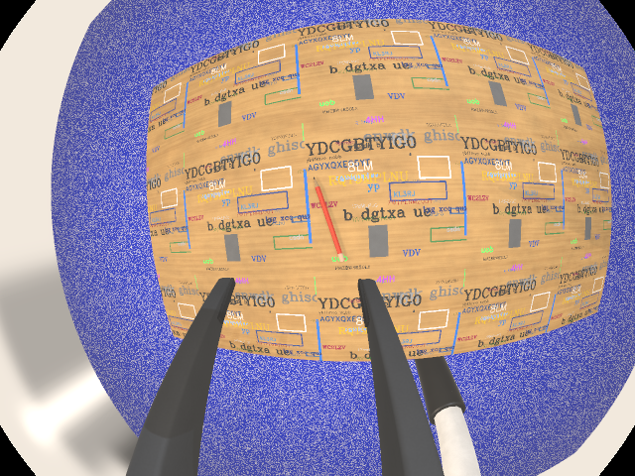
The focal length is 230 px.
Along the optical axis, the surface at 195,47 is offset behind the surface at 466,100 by 756 millimetres.
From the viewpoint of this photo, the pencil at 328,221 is 352 millimetres away.
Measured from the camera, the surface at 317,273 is 376 millimetres away.
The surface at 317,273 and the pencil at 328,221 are 89 millimetres apart.
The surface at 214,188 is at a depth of 392 millimetres.
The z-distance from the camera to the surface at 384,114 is 318 millimetres.
